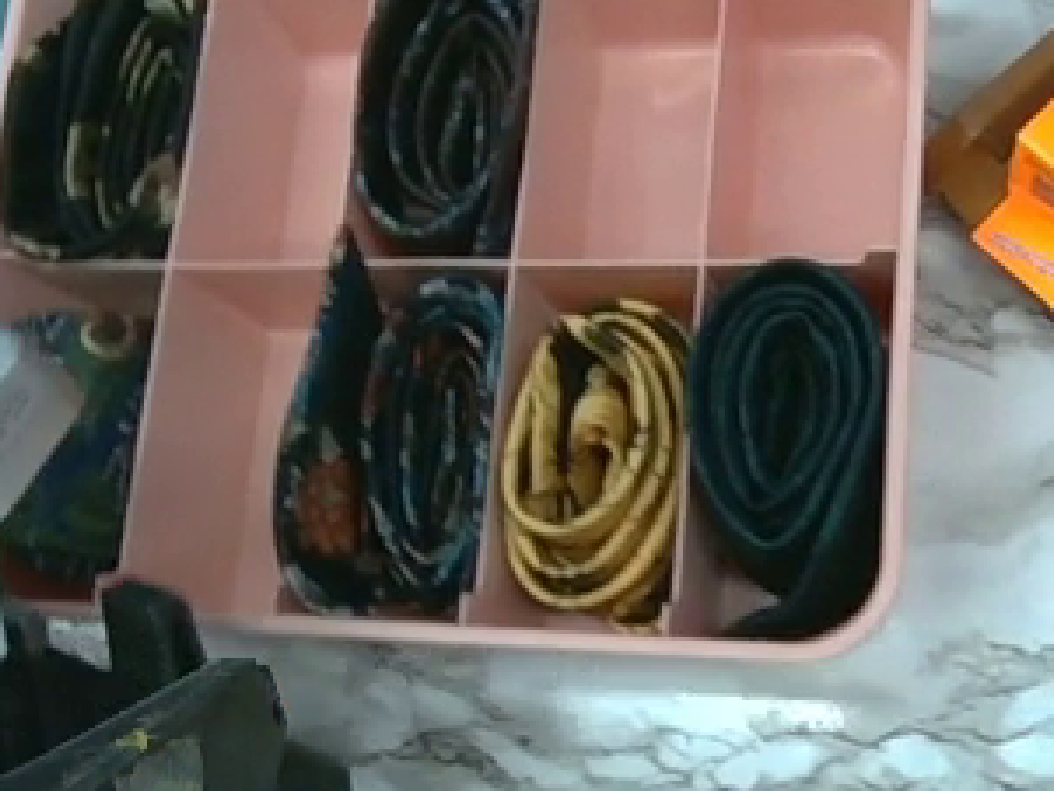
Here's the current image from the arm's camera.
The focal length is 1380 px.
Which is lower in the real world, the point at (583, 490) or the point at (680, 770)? the point at (680, 770)
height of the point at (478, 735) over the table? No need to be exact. 0 inches
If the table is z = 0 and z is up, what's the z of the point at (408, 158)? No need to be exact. 3 inches
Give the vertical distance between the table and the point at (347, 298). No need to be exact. 3 inches
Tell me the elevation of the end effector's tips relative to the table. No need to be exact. 12 inches
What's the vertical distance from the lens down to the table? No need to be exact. 18 inches
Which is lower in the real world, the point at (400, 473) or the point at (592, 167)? the point at (592, 167)
